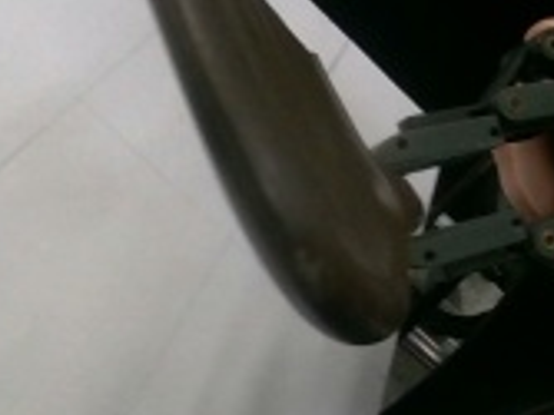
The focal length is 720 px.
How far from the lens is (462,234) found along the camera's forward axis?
0.187 m

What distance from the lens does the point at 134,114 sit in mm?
340

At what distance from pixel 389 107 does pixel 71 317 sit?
313 millimetres

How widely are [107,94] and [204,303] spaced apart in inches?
4.22

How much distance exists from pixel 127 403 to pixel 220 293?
7.3 cm

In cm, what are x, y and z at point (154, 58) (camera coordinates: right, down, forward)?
(-6.2, -7.6, 37.1)

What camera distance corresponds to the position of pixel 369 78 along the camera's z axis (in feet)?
1.683

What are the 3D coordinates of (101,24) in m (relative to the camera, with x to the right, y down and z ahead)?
(-0.085, -0.089, 0.357)

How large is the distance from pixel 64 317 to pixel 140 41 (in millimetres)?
167

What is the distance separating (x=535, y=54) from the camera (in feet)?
0.664

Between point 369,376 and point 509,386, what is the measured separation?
0.645ft

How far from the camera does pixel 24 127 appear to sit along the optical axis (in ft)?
0.960

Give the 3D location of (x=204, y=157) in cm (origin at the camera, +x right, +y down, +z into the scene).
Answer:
(-3.6, -2.4, 35.7)

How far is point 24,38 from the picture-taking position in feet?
1.043

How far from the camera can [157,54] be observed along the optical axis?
0.374m

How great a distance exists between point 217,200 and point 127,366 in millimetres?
106

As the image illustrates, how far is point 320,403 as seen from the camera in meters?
0.320

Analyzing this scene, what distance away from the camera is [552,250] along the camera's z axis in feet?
0.630
